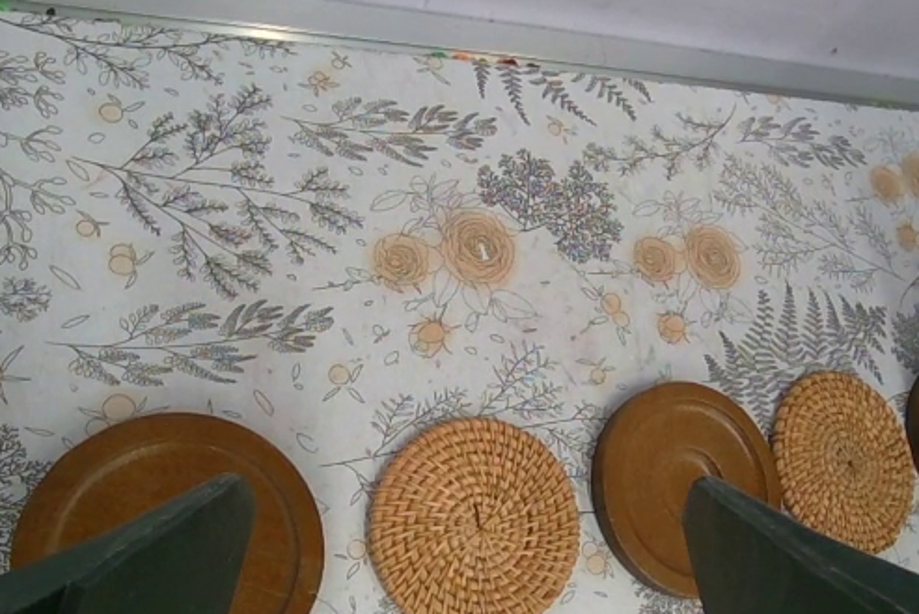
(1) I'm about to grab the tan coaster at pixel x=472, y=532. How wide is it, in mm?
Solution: around 97 mm
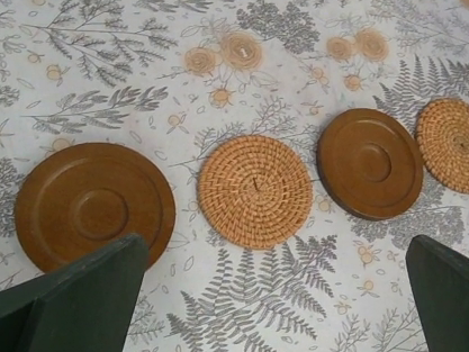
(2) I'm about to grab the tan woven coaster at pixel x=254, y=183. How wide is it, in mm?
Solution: around 95 mm
